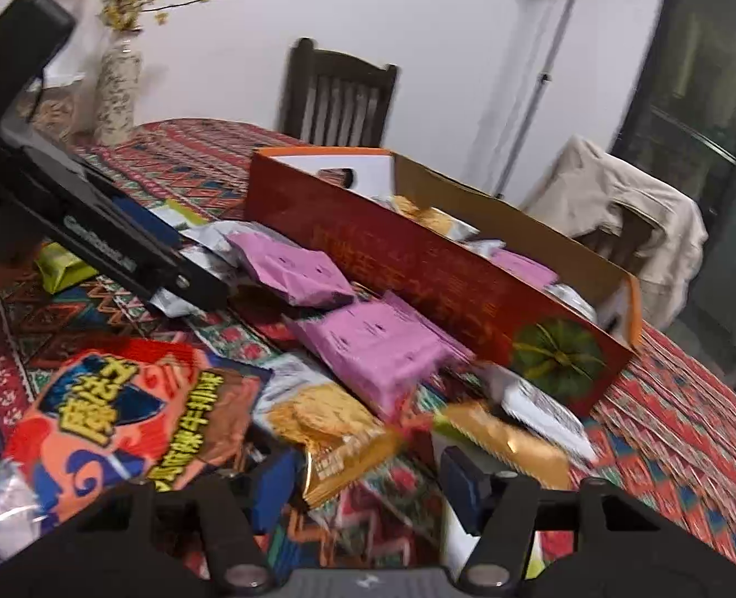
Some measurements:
Measured in 3D, the distance from the gold biscuit packet located at [335, 440] to the large red-and-orange snack bag located at [120, 407] is nine centimetres.
The estimated depth of the gold biscuit packet located at [335, 440] from the camera is sixteen centimetres.
Measured from the camera, the large red-and-orange snack bag located at [120, 407] is thirteen centimetres away.
The distance from the camera to the spot at pixel [462, 540] is thirteen centimetres.
Of the spot at pixel [316, 429] and the spot at pixel [87, 72], the one in front from the camera's view is the spot at pixel [316, 429].
The range from the camera to the spot at pixel [612, 426] is twenty-five centimetres.
